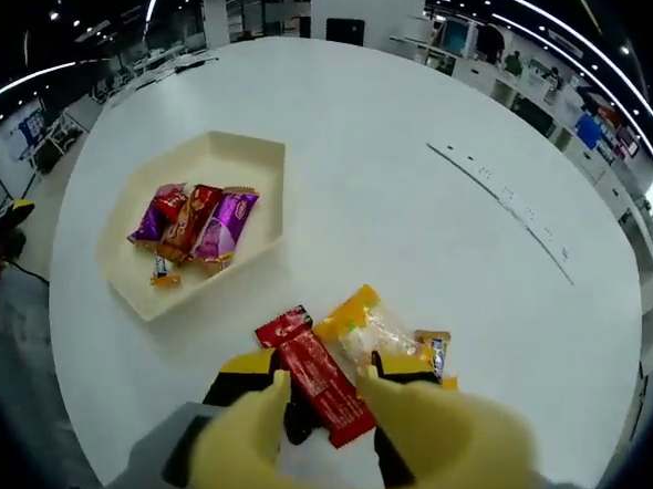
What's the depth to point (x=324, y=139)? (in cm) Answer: Depth: 27.2 centimeters.
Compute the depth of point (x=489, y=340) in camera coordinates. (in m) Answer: Looks like 0.144 meters.
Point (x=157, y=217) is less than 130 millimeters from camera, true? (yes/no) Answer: No
